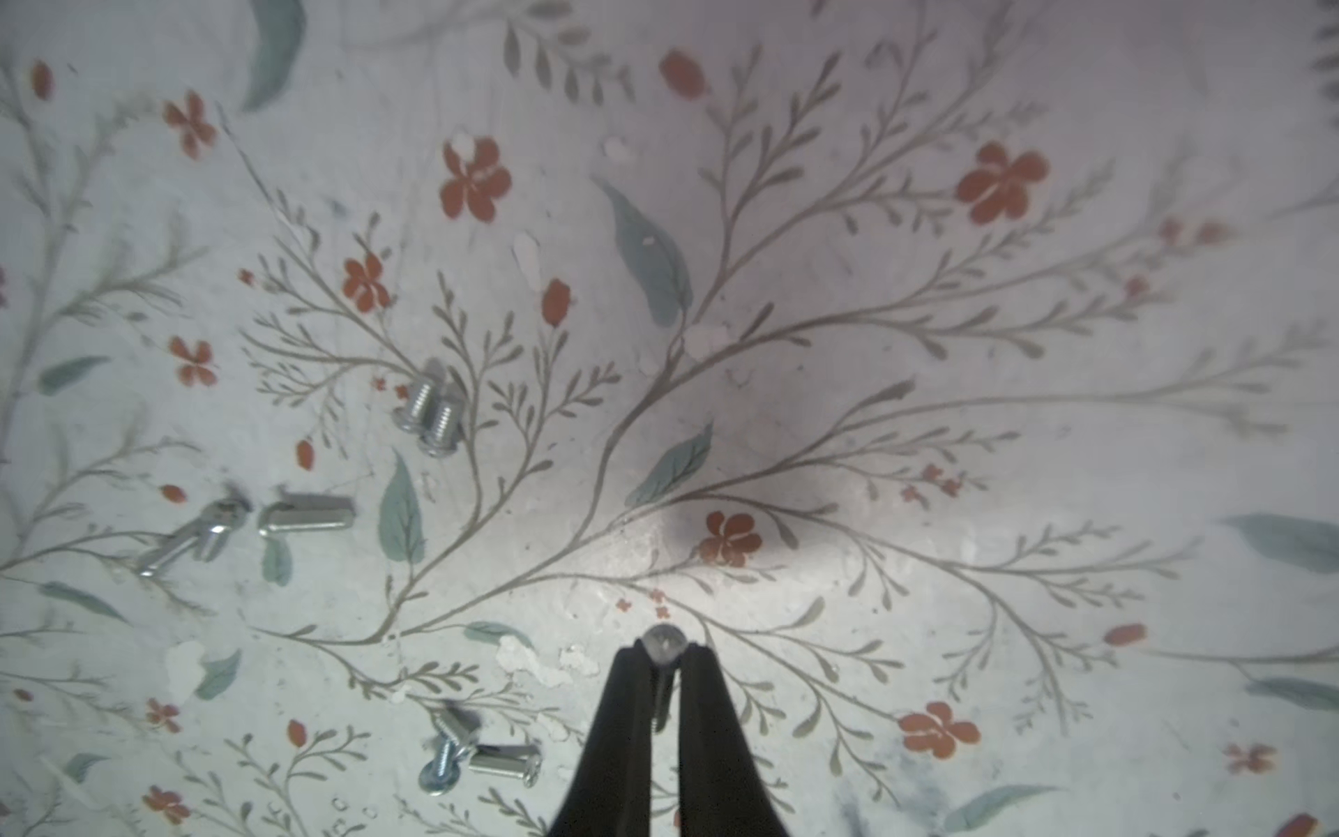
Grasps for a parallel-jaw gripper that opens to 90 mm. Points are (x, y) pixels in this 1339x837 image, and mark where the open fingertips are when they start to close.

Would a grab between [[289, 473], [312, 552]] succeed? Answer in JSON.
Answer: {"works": true}

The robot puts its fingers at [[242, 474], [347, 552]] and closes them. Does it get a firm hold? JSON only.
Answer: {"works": false, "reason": "slips"}

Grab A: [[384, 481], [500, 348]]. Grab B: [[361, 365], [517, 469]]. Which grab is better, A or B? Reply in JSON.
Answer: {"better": "B", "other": "slips"}

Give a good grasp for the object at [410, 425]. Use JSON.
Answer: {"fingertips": [[350, 363], [525, 475]]}

